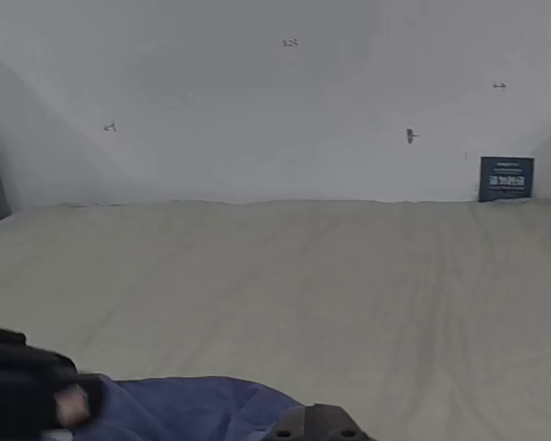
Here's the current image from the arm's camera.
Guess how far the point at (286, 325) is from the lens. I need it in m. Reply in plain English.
Depth: 0.586 m.

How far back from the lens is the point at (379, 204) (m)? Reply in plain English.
About 1.089 m from the camera.

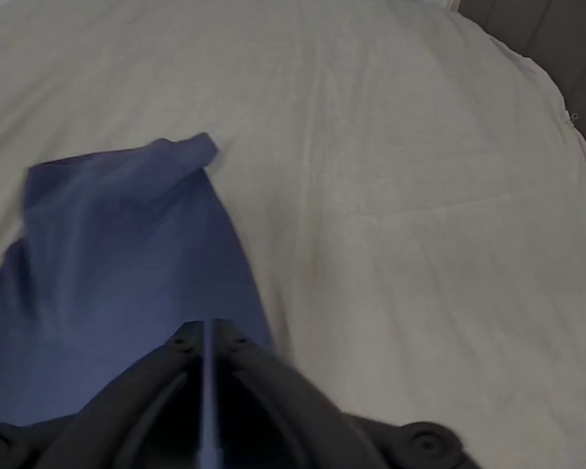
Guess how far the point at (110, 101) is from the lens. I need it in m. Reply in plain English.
Depth: 0.262 m.

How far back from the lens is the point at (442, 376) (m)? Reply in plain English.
About 0.210 m from the camera.

